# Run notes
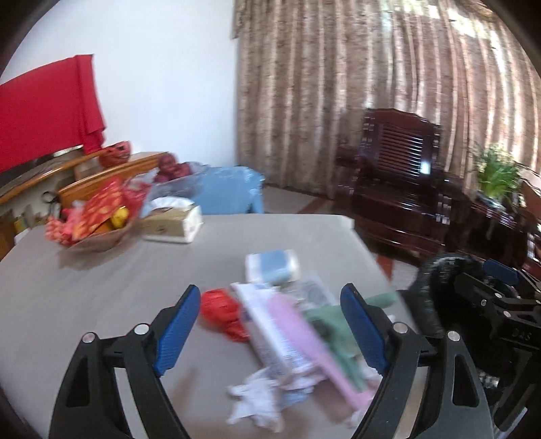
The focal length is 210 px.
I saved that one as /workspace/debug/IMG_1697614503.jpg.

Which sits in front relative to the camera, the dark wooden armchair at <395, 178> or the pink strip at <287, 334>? The pink strip.
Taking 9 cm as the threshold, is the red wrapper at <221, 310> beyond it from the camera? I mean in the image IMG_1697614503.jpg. Yes.
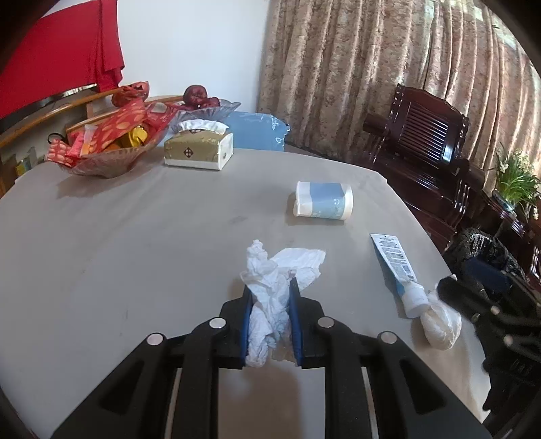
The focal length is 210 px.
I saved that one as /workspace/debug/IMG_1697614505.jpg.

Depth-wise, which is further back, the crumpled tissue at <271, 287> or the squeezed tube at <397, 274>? The squeezed tube.
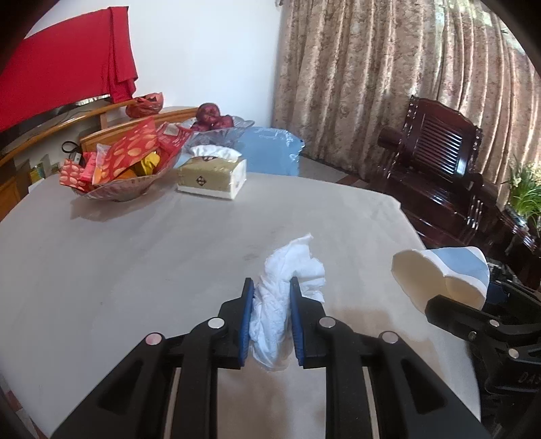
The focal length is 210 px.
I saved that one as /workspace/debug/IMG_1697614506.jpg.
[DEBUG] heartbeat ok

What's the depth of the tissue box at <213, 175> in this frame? 34.3 cm.
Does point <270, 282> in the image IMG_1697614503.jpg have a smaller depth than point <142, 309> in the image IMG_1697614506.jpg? No.
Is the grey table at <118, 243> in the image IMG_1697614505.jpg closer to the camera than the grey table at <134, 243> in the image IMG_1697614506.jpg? Yes.
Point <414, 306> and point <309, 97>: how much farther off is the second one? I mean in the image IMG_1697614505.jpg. 160.2 cm.
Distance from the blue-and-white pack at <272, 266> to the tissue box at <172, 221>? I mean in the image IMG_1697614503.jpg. 23.0 cm.
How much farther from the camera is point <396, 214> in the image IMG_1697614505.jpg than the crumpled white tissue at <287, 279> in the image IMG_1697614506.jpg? 20.3 cm.
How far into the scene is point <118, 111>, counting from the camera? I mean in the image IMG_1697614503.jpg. 107.9 cm.
